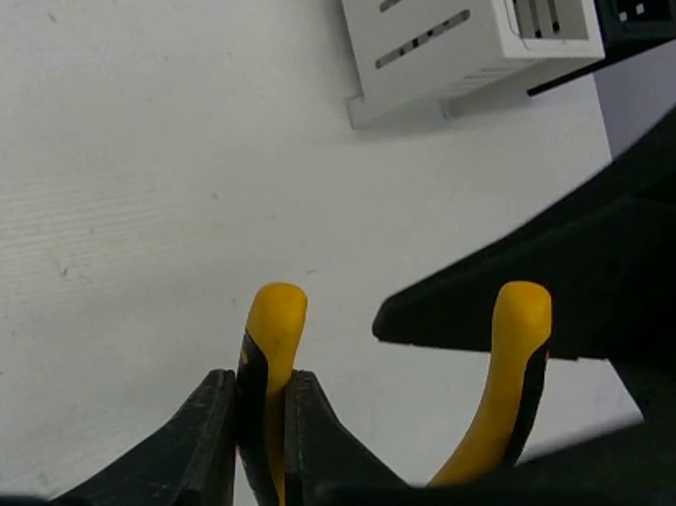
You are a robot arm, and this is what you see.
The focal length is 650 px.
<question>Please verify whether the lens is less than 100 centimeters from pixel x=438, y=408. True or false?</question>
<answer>True.</answer>
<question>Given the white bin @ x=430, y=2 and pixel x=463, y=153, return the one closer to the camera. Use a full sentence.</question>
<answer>Comparing how far the white bin @ x=430, y=2 and pixel x=463, y=153 are from the camera, the nearer is the white bin @ x=430, y=2.</answer>
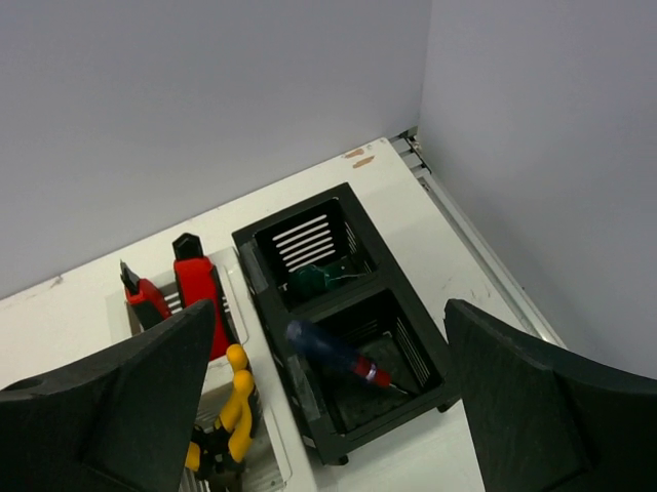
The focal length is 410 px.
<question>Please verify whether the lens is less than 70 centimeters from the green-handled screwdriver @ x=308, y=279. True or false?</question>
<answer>True.</answer>
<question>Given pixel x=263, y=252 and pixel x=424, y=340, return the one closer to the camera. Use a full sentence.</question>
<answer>Comparing how far pixel x=263, y=252 and pixel x=424, y=340 are from the camera, the nearer is pixel x=424, y=340.</answer>
